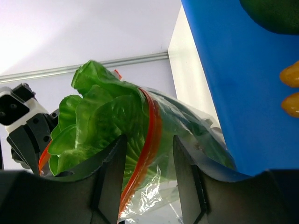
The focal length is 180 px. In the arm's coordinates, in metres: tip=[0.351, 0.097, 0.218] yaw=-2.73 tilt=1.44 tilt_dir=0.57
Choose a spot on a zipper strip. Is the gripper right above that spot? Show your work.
Zipper strip: at (150, 135)
Where the gripper would land: (149, 137)
Offset right in the image ≈ 0.002 m
Offset up in the image ≈ 0.008 m
Image right, in the arm's axes = (cos(yaw), sin(yaw)) = (cos(-2.73), sin(-2.73)) = (-0.916, -0.400)
Image up, in the arm's axes = (-sin(yaw), cos(yaw)) = (0.400, -0.916)
Move = offset right × image right + offset up × image up = 0.002 × (-0.916, -0.400) + 0.008 × (0.400, -0.916) = (0.001, -0.008) m
New position = tip + move = (0.351, 0.097) + (0.001, -0.008) = (0.352, 0.089) m
Length of the move = √(0.001² + (-0.008)²) = 0.008 m
Lined up (within 0.02 m)? 0.008 < 0.02, so yes
